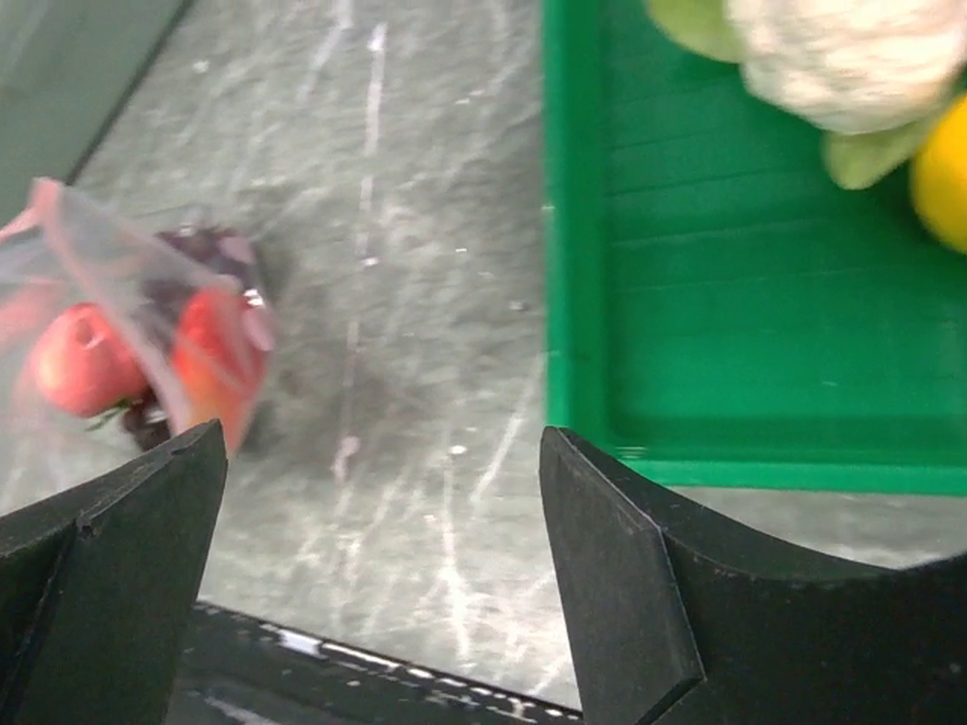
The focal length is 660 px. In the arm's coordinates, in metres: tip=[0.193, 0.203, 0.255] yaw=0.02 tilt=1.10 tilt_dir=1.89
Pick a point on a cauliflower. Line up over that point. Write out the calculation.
Cauliflower: pixel (851, 61)
Where the gripper would land: (626, 451)
Gap right in the image: about 0.113 m
Gap up in the image: about 0.160 m
Image right, in the arm's axes = (cos(yaw), sin(yaw)) = (cos(0.02), sin(0.02)) = (1.000, 0.020)
Image up, in the arm's axes = (-sin(yaw), cos(yaw)) = (-0.020, 1.000)
Move = gap right * image right + gap up * image up = 0.113 * (1.000, 0.020) + 0.160 * (-0.020, 1.000) = (0.110, 0.162) m
New position = tip + move = (0.193, 0.203) + (0.110, 0.162) = (0.303, 0.365) m
Length of the move = sqrt(0.110^2 + 0.162^2) = 0.196 m
Lined up already (within 0.02 m)? 0.196 >= 0.02, so no
